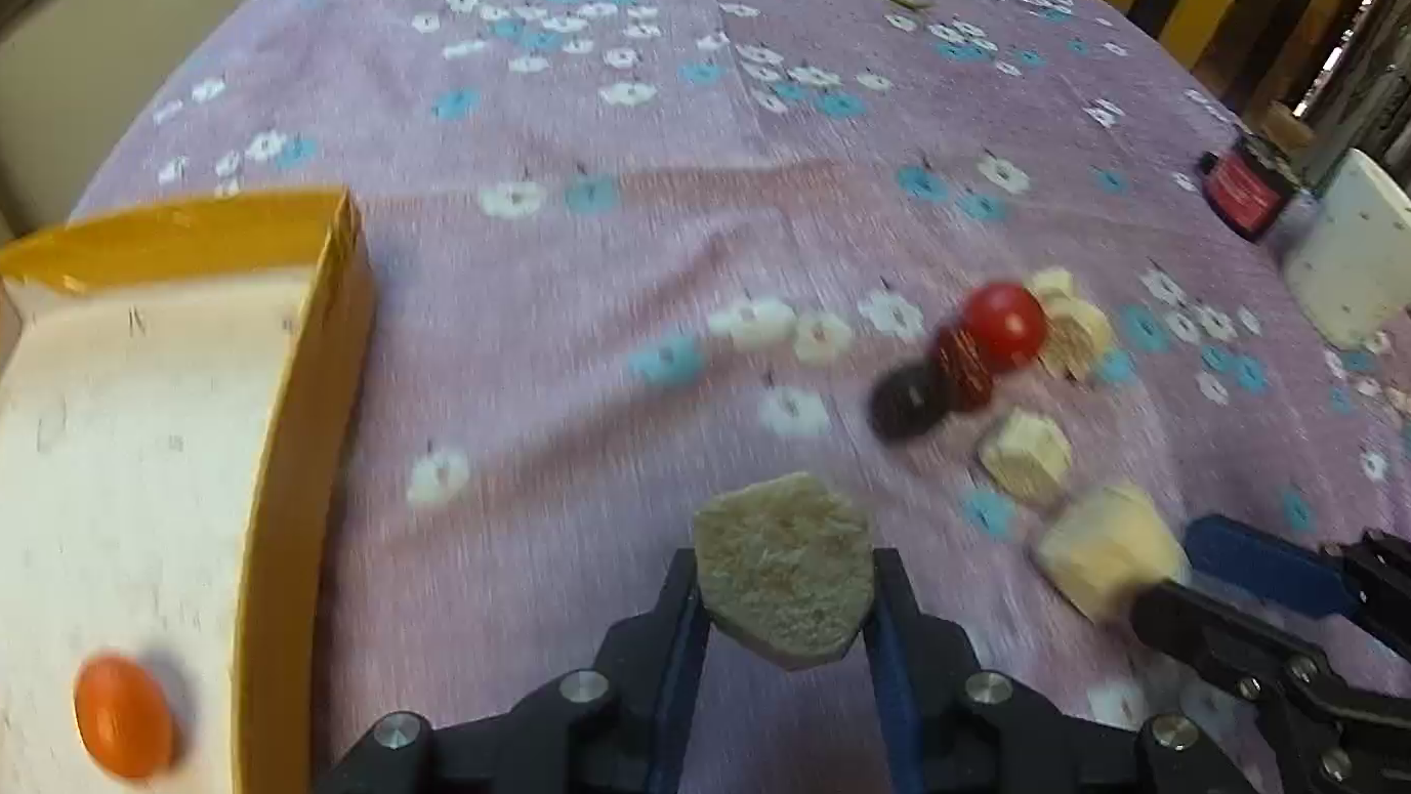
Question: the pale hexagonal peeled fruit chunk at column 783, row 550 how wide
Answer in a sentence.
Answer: The span of the pale hexagonal peeled fruit chunk at column 783, row 550 from edge to edge is 2.8 centimeters.

